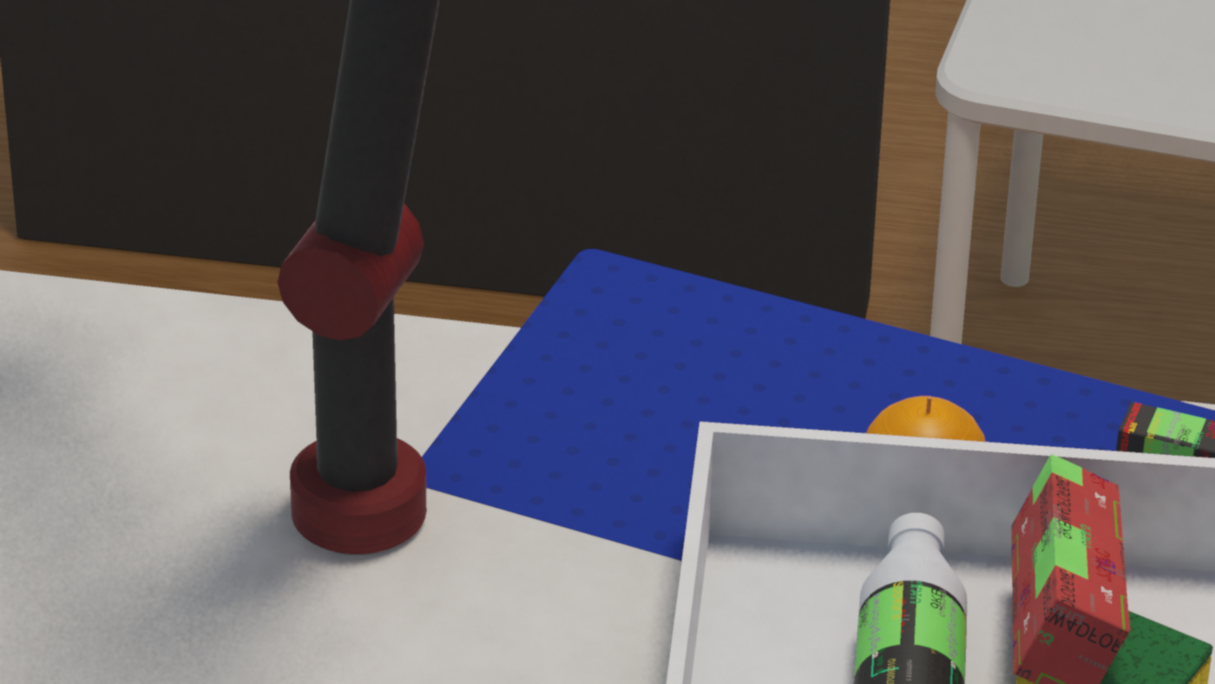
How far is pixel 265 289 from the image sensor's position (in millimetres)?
3708

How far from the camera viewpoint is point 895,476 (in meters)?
2.051

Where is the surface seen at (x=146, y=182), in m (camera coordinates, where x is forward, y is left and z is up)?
(3.700, 0.452, 0.156)

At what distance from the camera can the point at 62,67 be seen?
363.6 cm

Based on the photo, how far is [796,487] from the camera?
2.062m

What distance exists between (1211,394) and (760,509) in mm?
1598

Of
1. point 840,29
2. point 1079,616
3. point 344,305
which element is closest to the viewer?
point 1079,616

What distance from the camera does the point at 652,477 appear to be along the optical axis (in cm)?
213.2

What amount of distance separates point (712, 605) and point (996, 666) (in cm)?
15.7

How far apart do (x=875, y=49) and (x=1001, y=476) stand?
1471 millimetres

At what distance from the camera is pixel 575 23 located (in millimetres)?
3511

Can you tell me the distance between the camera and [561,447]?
2.154 m

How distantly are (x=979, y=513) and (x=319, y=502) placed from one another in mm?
359

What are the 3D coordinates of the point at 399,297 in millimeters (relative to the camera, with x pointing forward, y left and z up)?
(3701, 204, 44)

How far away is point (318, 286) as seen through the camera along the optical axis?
1.975 metres

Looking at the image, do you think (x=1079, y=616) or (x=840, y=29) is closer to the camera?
(x=1079, y=616)

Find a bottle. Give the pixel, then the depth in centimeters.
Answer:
[912,611], 195.0 centimeters
